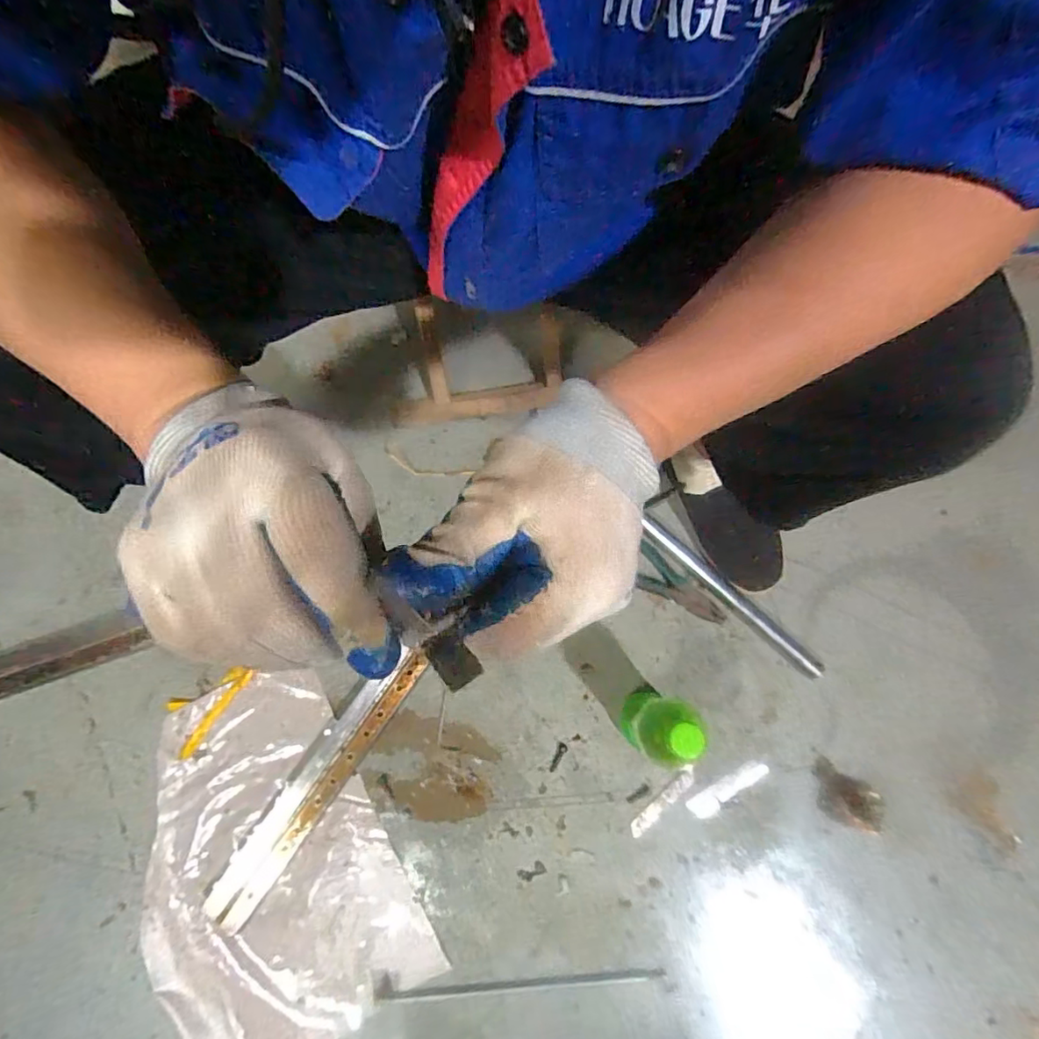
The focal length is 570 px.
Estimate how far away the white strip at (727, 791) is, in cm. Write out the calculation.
Edges: (692, 814), (763, 763)
Physical size ~ 10.7 cm
Apparent size = sqrt((763 - 692)**2 + (814 - 763)**2) = 87 px
Depth = focal length * physical size / apparent size = 570 * 10.7 / 87 = 70.1 cm
